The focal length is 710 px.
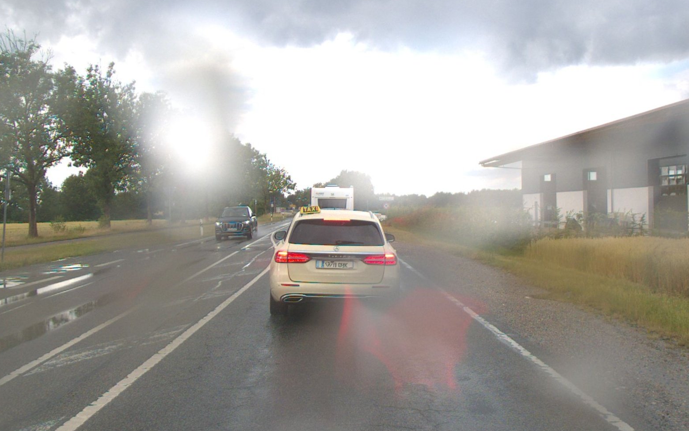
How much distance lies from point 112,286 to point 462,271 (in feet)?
28.8

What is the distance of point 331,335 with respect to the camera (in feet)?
28.5

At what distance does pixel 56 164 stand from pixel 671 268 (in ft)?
134

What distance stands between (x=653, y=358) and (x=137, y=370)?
17.6ft

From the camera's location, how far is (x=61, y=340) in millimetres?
8485

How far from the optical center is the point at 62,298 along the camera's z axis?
42.3ft

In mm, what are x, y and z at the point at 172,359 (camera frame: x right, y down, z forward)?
(-1724, 1374, 7179)

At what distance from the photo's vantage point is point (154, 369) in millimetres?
6809

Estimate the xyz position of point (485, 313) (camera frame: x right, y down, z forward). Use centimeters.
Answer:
(210, 140, 1068)

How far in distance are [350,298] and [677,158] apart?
4801 cm

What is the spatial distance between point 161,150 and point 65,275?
50.3 meters

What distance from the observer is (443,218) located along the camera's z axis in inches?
1985

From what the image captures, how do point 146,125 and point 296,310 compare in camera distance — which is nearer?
point 296,310

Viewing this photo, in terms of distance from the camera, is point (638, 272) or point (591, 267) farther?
point (591, 267)

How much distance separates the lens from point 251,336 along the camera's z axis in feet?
28.6

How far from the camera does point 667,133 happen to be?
51113 millimetres

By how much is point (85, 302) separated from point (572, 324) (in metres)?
7.84

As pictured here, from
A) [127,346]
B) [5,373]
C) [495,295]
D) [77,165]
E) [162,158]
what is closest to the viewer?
[5,373]

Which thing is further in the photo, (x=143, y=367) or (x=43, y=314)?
(x=43, y=314)

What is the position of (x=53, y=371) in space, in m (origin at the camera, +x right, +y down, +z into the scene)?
(-2.74, 1.40, 6.73)

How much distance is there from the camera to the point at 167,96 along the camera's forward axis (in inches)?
2695

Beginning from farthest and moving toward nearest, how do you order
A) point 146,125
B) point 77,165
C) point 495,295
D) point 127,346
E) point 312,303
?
1. point 146,125
2. point 77,165
3. point 495,295
4. point 312,303
5. point 127,346

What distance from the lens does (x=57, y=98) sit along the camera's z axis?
44.0 m
